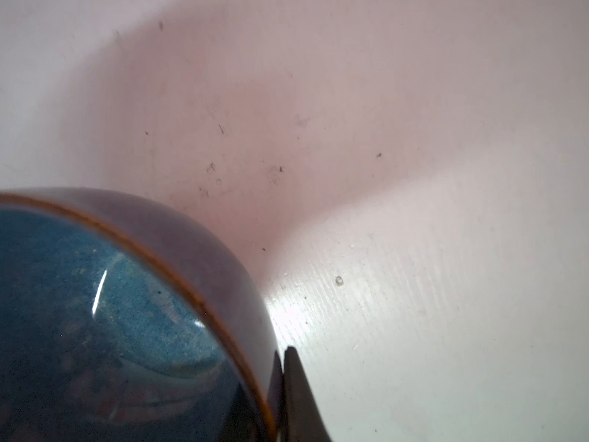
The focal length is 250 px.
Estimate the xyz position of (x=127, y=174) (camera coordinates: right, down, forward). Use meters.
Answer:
(-0.101, -0.026, 0.140)

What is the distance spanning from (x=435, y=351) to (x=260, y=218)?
135 mm

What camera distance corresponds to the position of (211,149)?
138 mm

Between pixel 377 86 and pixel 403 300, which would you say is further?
pixel 403 300

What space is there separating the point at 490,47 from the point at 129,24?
0.186 metres

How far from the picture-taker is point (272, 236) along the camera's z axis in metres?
0.149

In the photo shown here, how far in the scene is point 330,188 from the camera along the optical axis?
14.3cm

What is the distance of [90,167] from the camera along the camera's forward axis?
0.456 ft

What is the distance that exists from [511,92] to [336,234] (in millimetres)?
110

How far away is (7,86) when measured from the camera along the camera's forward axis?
0.129 metres

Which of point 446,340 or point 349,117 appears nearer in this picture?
point 349,117

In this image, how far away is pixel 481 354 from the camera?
0.164 meters

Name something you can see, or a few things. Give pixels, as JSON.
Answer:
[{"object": "dark blue bowl", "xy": [67, 314]}]

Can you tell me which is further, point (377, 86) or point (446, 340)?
point (446, 340)

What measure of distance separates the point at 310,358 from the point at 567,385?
6.19 inches

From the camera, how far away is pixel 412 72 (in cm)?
13.2

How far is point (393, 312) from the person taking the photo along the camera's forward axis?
15.9cm

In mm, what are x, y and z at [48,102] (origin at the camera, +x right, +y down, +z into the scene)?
(-144, -65, 131)
